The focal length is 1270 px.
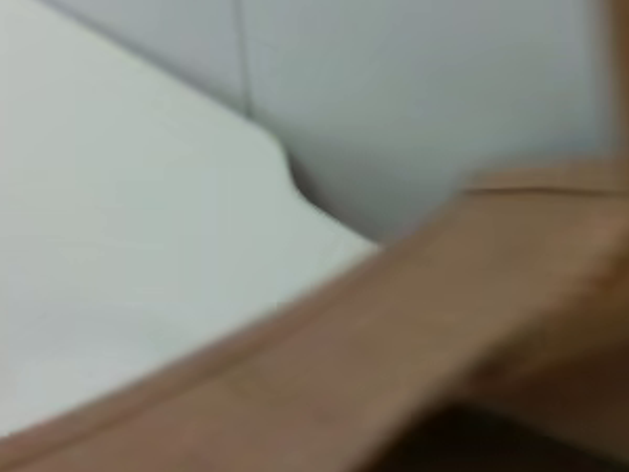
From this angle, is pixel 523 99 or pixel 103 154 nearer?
pixel 523 99

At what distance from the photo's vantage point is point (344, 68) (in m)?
0.529

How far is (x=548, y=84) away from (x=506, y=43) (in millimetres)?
22

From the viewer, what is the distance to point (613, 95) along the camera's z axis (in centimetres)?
42.3

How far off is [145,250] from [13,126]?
0.129 m

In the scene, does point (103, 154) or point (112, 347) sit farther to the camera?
point (103, 154)

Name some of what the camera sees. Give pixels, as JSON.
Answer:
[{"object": "open bag", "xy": [443, 345]}]

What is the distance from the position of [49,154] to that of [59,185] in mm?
28

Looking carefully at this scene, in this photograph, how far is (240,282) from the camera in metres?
0.496

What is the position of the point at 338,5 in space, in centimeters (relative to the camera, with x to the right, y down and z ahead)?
(1.0, -9.5, 51.5)

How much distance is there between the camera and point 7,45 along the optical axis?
26.55 inches

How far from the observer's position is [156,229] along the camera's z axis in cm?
52.9

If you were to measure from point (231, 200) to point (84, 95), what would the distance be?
12.5 centimetres

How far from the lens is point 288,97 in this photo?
0.570 meters

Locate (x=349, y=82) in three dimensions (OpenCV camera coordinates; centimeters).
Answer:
(1.5, -6.4, 53.1)

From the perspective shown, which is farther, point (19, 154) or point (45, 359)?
point (19, 154)

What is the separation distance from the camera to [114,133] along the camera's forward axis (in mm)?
594

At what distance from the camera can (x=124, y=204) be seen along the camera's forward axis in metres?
0.545
